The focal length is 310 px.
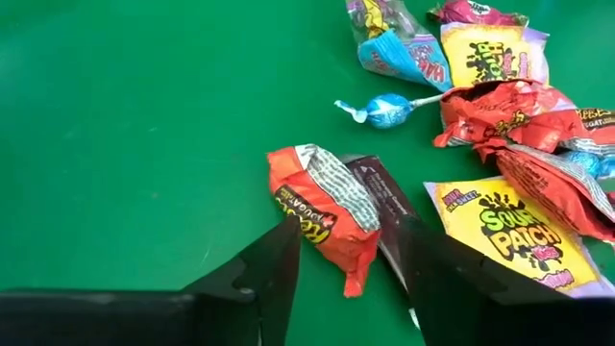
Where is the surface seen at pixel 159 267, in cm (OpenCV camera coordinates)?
(-6.1, 3.7, 12.6)

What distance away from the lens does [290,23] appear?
0.709 ft

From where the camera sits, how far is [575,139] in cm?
16.3

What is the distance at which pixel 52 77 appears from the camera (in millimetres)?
167

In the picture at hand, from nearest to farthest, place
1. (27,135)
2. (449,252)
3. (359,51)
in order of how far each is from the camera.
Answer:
1. (449,252)
2. (27,135)
3. (359,51)

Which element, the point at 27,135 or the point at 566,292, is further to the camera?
the point at 27,135

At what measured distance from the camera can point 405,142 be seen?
17.5 centimetres

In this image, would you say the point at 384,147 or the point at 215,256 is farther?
the point at 384,147

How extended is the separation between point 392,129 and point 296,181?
7.6 cm

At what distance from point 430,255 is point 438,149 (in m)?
0.112

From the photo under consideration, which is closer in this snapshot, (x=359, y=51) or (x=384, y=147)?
(x=384, y=147)

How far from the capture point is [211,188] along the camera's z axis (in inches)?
5.76

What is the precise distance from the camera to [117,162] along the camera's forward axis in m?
0.147

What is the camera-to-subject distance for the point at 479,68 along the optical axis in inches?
7.78

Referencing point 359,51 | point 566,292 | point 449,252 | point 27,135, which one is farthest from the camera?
point 359,51

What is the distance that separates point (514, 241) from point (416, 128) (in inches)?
3.06

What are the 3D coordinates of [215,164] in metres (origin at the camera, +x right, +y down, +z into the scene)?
(-0.046, -0.006, 0.153)

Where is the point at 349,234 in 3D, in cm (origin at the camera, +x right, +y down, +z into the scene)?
(1.5, 2.2, 11.7)

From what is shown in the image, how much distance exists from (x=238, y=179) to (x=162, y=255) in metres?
0.047

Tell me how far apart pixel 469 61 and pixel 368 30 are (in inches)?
2.71

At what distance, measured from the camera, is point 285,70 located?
19.2 centimetres

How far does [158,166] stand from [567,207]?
19.3cm

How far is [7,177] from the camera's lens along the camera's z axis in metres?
0.137
